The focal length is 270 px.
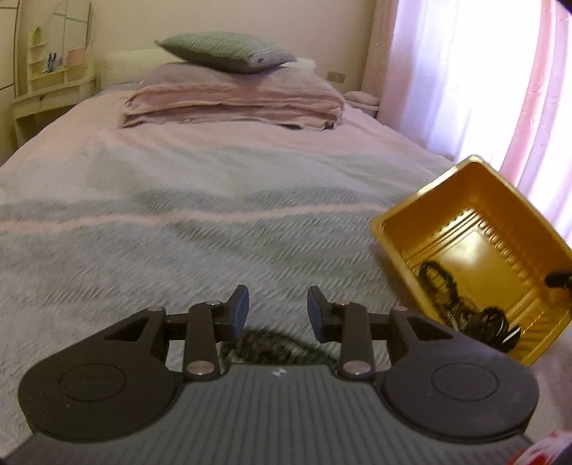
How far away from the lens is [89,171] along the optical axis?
1.375ft

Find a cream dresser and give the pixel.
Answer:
[50,86]

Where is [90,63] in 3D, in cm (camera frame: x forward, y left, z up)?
(123.4, 131.1, 113.5)

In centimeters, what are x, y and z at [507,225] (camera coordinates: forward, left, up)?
(27.8, -33.0, 0.2)

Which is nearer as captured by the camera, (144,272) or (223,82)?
(144,272)

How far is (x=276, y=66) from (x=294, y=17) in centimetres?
117.6

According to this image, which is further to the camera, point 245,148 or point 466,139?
point 466,139

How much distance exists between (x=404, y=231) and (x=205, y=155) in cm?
41.7

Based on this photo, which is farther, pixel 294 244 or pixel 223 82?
pixel 223 82

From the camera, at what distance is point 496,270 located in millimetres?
273

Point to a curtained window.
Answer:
[483, 71]

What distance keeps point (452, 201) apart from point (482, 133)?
1.220 metres

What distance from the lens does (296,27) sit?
5.182ft

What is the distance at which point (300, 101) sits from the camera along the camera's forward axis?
0.826 meters

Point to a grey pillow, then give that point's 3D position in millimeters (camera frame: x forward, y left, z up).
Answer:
(226, 50), at (696, 166, 556)

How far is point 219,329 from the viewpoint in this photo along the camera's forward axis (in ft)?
0.286

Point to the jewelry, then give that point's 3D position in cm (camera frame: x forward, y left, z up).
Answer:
[465,311], at (25.4, -22.8, -10.2)

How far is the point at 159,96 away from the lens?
66.8 cm

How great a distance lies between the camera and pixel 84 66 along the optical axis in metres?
1.194

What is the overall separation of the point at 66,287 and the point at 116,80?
5.436 ft

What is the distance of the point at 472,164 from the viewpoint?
0.313m
